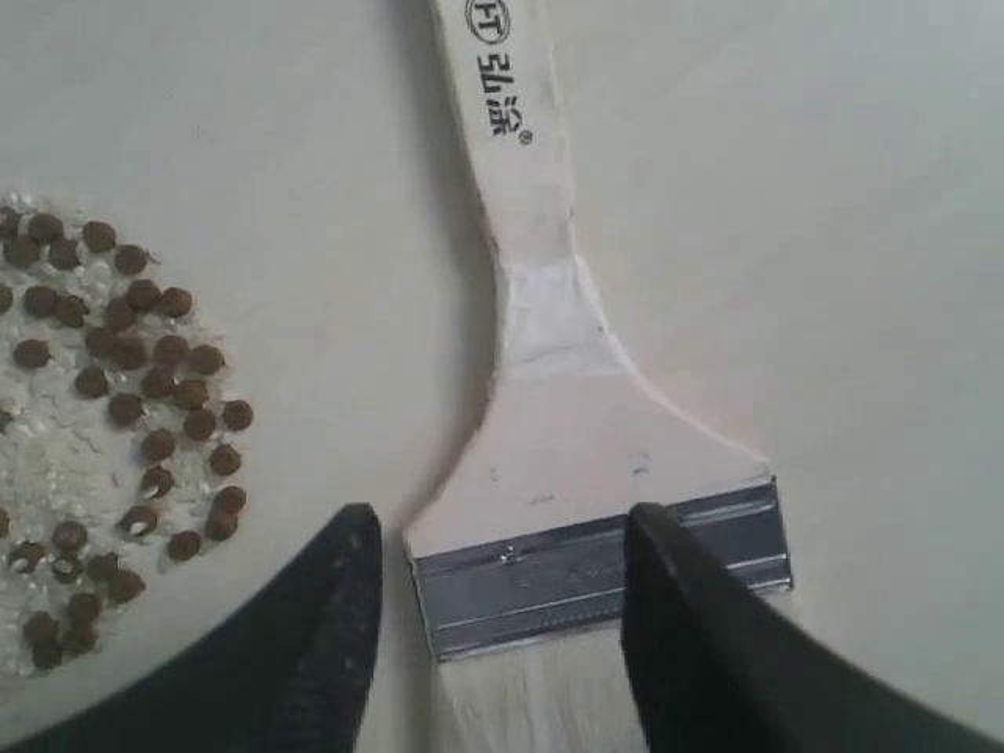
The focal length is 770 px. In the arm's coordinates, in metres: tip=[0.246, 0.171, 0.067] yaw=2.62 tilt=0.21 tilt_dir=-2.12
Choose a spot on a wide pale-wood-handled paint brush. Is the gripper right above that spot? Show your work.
Wide pale-wood-handled paint brush: at (513, 548)
Going straight down, the gripper lands at: (499, 440)
Offset right in the image ≈ 0.004 m
Offset up in the image ≈ -0.028 m
Image right, in the arm's axes = (cos(yaw), sin(yaw)) = (cos(2.62), sin(2.62)) = (-0.867, 0.498)
Image up, in the arm's axes = (-sin(yaw), cos(yaw)) = (-0.498, -0.867)
Move = offset right · image right + offset up · image up = 0.004 · (-0.867, 0.498) + (-0.028) · (-0.498, -0.867) = (0.010, 0.026) m
New position = tip + move = (0.246, 0.171) + (0.010, 0.026) = (0.256, 0.197) m
Distance to move = √(0.010² + 0.026²) = 0.028 m
Lined up (within 0.02 m)? 0.028 ≥ 0.02, so no
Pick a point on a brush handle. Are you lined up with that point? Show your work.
Brush handle: at (493, 40)
Going straight down, the gripper lands at: (499, 440)
Offset right in the image ≈ -0.004 m
Offset up in the image ≈ 0.095 m
Image right, in the arm's axes = (cos(yaw), sin(yaw)) = (cos(2.62), sin(2.62)) = (-0.867, 0.498)
Image up, in the arm's axes = (-sin(yaw), cos(yaw)) = (-0.498, -0.867)
Move = offset right · image right + offset up · image up = -0.004 · (-0.867, 0.498) + 0.095 · (-0.498, -0.867) = (-0.044, -0.084) m
New position = tip + move = (0.246, 0.171) + (-0.044, -0.084) = (0.202, 0.087) m
Distance to move = √((-0.044)² + (-0.084)²) = 0.095 m
Lined up (within 0.02 m)? 0.095 ≥ 0.02, so no
